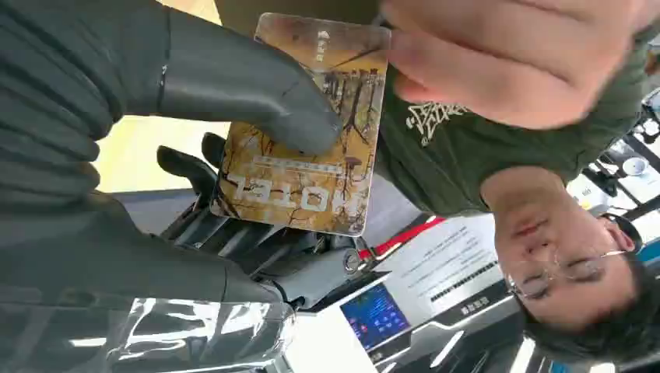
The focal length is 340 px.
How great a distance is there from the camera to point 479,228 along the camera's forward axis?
261.18 inches

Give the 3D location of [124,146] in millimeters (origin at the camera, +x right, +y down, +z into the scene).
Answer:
(-296, -61, 477)

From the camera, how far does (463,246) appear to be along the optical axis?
6.802 meters

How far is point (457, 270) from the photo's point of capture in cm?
688.1

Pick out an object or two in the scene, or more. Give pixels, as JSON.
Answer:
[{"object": "card", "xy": [303, 185]}]

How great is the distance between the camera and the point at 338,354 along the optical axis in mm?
3565

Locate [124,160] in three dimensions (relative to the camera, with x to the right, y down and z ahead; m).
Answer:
(-0.309, -0.043, 0.499)

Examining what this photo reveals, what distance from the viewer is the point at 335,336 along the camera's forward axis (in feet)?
12.183

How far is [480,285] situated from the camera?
6631 mm

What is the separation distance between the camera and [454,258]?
690.8 cm

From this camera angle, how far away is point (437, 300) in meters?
7.119
